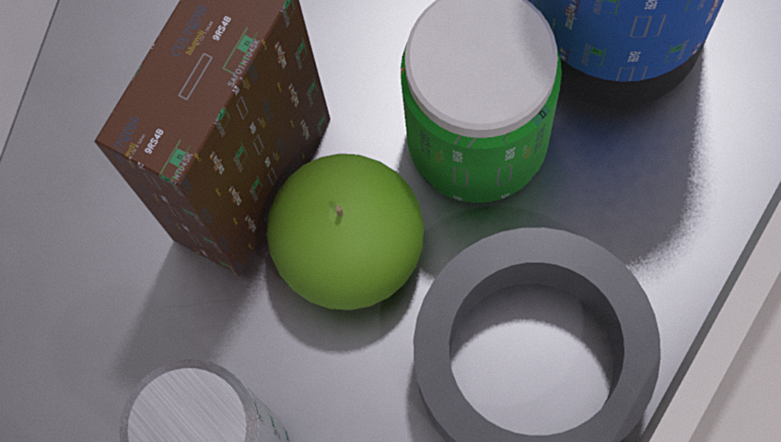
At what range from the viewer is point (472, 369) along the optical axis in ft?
2.357

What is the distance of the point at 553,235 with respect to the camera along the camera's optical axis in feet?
2.240

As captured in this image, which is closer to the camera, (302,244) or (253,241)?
(302,244)

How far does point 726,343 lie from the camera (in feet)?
2.104

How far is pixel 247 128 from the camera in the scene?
2.032 feet

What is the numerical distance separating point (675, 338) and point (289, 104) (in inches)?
8.33

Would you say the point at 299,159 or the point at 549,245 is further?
the point at 299,159

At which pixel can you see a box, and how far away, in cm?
(219, 122), 58.0 cm

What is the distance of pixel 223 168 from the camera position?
61.5 centimetres

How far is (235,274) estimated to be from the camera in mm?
734

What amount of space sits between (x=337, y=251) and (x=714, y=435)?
0.633ft

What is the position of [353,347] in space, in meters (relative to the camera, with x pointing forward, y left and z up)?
(0.723, 0.017, -0.059)

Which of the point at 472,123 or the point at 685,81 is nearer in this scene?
the point at 472,123

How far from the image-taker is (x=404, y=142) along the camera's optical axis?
0.746 metres

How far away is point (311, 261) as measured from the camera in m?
0.673

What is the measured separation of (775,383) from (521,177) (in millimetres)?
149

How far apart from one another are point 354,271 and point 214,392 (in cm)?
11.0

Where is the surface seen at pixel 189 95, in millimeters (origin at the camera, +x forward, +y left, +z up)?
(579, 75, 47)
